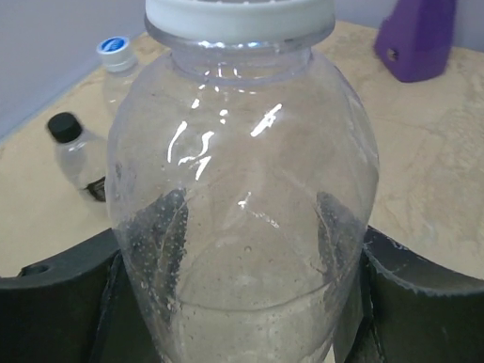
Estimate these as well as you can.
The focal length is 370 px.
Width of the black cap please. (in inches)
1.1 inches
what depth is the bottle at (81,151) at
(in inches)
15.0 inches
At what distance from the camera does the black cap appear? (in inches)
14.2 inches
